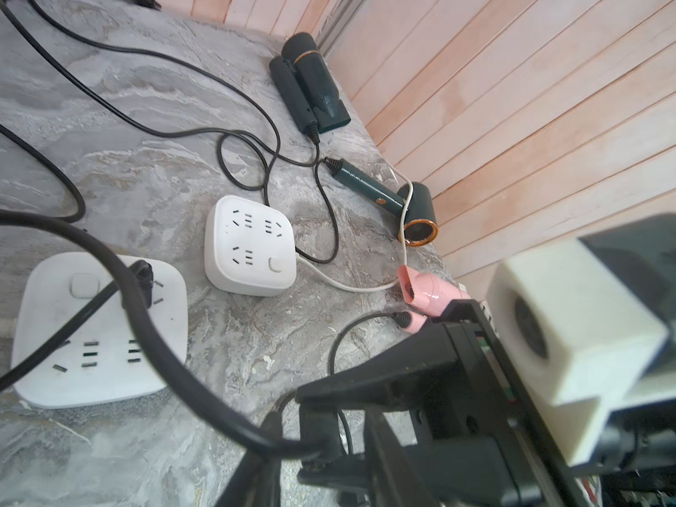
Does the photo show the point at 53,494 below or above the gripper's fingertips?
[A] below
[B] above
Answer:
A
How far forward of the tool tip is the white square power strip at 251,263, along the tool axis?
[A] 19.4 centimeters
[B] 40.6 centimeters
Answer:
A
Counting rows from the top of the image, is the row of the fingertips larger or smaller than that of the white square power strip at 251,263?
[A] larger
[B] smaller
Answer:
A
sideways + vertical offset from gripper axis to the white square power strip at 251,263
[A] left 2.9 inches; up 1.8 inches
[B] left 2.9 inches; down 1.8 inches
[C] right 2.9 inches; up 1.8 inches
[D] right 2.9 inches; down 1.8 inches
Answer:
B
